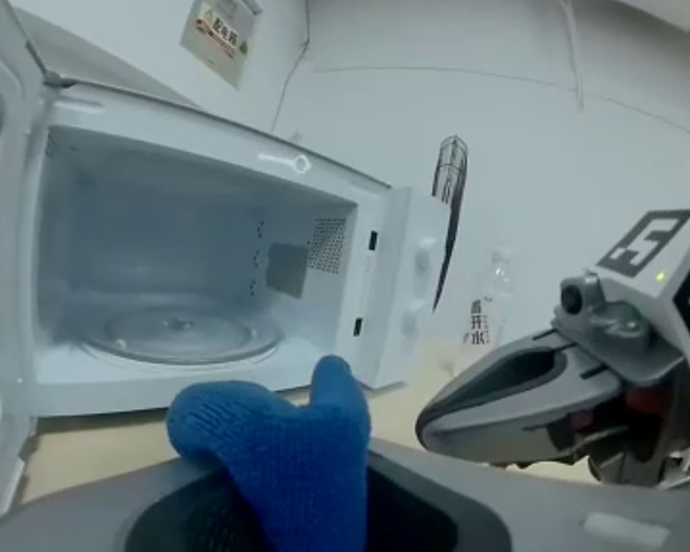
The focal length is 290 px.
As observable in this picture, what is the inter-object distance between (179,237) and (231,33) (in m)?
1.434

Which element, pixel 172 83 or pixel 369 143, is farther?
pixel 369 143

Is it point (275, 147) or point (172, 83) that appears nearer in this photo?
point (275, 147)

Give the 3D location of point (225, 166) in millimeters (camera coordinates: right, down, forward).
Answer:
(-96, -91, 219)

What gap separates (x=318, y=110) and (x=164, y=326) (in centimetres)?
183.8

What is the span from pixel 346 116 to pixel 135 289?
5.603ft

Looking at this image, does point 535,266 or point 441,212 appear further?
point 535,266

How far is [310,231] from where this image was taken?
37.8 centimetres

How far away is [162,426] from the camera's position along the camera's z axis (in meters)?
0.203

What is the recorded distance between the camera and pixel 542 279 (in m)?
1.485

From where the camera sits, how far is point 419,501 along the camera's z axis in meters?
0.060

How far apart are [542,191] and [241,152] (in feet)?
5.812

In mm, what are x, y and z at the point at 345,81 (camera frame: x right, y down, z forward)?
(22, -1259, 1711)

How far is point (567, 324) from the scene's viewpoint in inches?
6.25

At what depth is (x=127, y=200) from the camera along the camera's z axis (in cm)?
35.6

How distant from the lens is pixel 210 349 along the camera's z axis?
0.276 m

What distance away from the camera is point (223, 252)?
0.479 m

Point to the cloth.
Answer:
(285,466)
